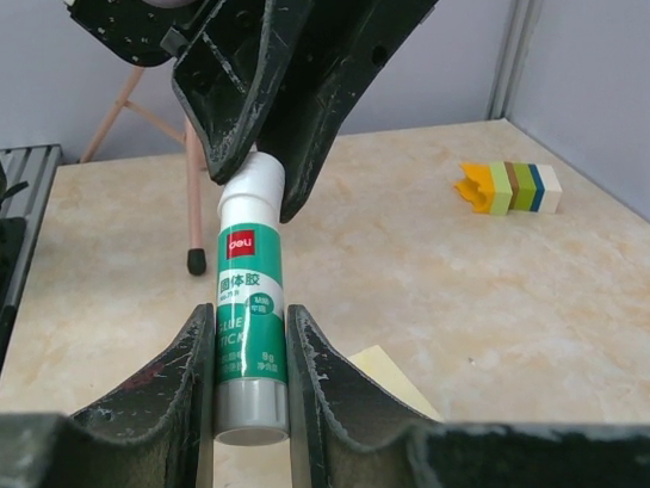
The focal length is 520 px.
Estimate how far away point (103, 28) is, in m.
0.301
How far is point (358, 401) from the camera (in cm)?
8.2
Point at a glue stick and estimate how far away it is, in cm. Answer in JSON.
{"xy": [251, 368], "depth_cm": 12.6}
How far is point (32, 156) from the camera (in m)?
0.755
